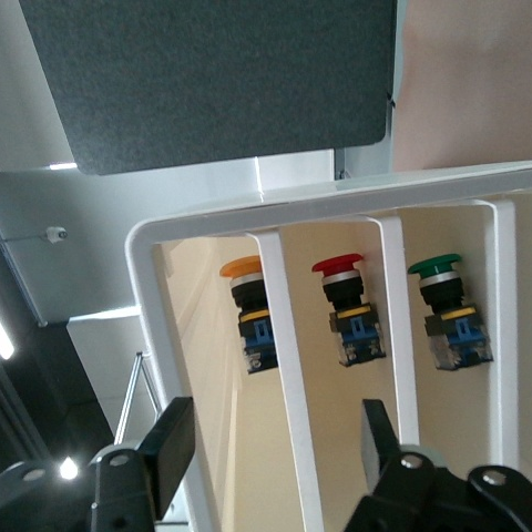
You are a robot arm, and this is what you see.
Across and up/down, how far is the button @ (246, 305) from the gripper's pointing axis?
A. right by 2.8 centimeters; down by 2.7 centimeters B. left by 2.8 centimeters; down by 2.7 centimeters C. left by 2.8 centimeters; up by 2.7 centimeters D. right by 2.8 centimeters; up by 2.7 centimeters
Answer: C
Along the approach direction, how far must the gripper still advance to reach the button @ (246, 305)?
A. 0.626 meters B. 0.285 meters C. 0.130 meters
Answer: C
